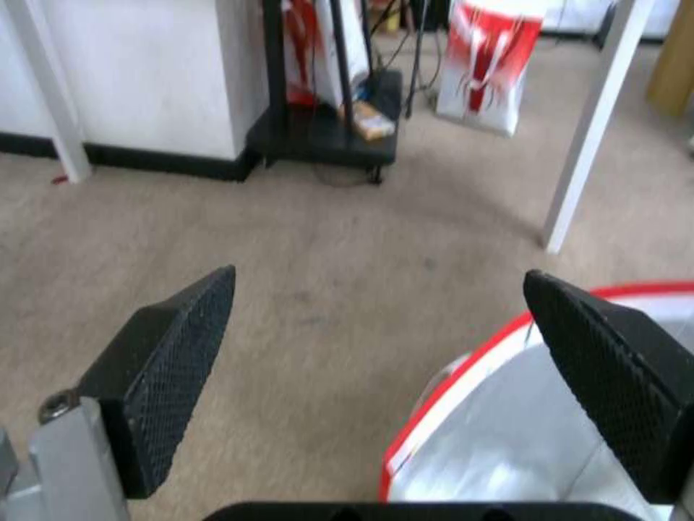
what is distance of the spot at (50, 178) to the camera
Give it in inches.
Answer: approx. 36.1 in
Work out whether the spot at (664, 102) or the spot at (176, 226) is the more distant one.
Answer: the spot at (664, 102)
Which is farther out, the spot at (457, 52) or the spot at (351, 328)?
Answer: the spot at (457, 52)
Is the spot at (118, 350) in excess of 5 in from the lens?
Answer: no
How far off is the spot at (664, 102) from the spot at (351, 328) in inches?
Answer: approx. 67.8 in
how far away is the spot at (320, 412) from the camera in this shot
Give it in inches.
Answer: approx. 19.8 in
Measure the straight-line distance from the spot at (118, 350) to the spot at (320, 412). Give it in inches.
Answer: approx. 17.7 in
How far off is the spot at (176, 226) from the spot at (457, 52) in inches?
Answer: approx. 39.0 in
